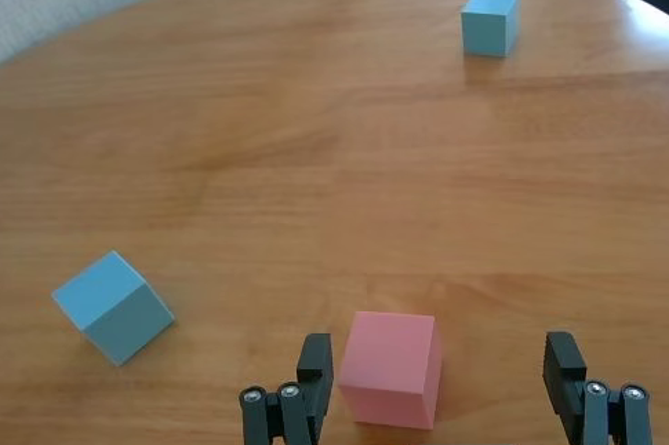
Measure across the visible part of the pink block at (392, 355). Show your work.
Physical span: about 4.2 cm
Edges: (384, 425), (397, 313)
Span in the image = sqrt((397 - 384)^2 + (425 - 313)^2) = 113 px
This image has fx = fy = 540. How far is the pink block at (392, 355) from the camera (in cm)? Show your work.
Depth = focal length * physical span / span in the image = 540 * 4.2 / 113 = 20.1 cm
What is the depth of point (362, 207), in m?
0.283
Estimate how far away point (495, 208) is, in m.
0.269
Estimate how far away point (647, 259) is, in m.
0.236
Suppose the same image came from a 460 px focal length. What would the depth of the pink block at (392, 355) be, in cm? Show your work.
Depth = focal length * physical span / span in the image = 460 * 4.2 / 113 = 17.1 cm
